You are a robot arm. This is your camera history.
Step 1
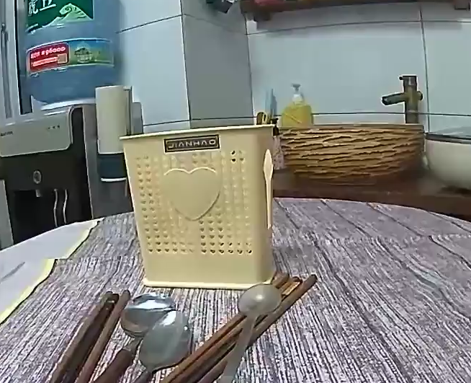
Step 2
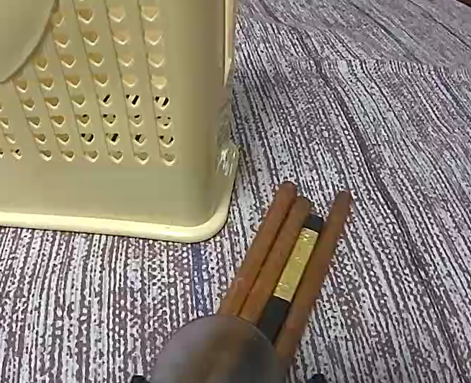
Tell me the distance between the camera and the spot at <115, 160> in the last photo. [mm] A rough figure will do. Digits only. 142
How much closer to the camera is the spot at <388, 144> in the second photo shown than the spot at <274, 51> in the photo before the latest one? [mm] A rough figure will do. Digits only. 1240
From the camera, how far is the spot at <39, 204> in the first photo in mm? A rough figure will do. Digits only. 1128
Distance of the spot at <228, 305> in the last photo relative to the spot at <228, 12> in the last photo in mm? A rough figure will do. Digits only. 94
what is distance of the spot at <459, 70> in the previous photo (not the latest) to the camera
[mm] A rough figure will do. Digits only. 1193
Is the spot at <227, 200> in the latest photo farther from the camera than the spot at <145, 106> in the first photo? Nope
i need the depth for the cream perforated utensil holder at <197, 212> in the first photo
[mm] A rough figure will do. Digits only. 413
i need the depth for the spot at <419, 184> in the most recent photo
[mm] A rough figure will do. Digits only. 188
